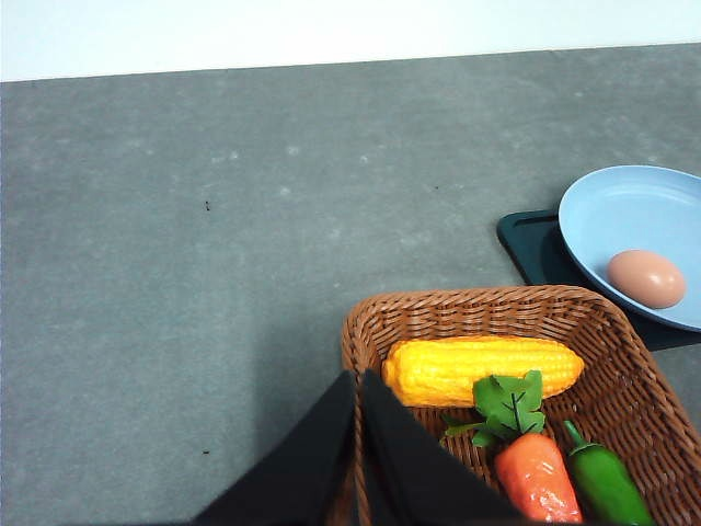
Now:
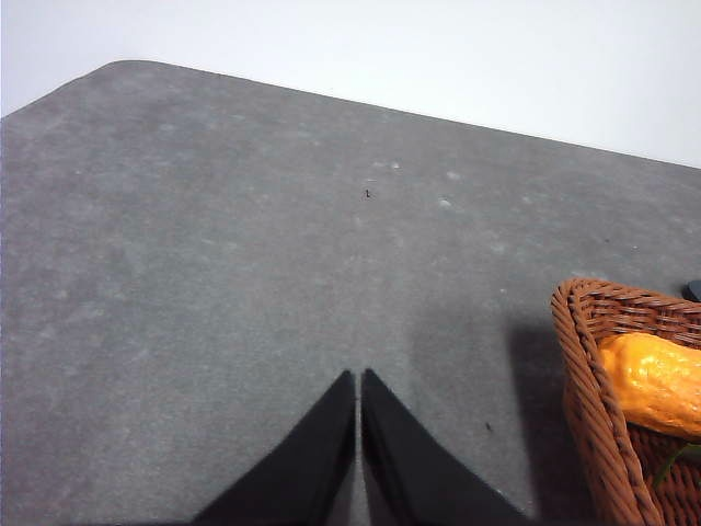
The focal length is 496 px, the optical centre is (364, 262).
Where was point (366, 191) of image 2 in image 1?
[206, 203]
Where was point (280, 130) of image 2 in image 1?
[110, 146]
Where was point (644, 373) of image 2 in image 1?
[413, 379]
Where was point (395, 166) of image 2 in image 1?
[234, 155]
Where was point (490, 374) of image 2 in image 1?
[321, 384]
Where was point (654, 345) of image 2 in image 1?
[420, 352]
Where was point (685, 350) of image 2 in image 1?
[445, 348]
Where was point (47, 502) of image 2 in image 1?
out of view
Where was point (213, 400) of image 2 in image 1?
[88, 496]
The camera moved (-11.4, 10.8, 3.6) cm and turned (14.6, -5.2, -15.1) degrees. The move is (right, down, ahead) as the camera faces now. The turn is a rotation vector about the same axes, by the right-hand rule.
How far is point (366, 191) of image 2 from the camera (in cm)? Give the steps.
In image 1: (206, 203)
Lens distortion: small
Without the rotation = (206, 203) rotated by (-14.6, 5.2, 15.1) degrees = (259, 296)
Parallax in x = 259 - 366 = -107 px
Pixels from centre = 259 - 364 = -105 px
Depth = (focal length * move right - pixels from centre * move ahead) / parallax = (496 * (-11.4) - (-105) * 3.6) / (-107) = (-5654.4 - (-378)) / (-107) = -5276.4 / (-107) = 49.3 cm
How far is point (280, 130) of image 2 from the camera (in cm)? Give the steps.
In image 1: (110, 146)
Lens distortion: small
Without the rotation = (110, 146) rotated by (-14.6, 5.2, 15.1) degrees = (192, 224)
Parallax in y = 224 - 130 = 94 px
Pixels from centre = 224 - 262 = -38 px
Depth = (focal length * move down - pixels from centre * move ahead) / parallax = (496 * 10.8 - (-38) * 3.6) / 94 = (5356.8 - (-136.8)) / 94 = 5493.6 / 94 = 58.4 cm
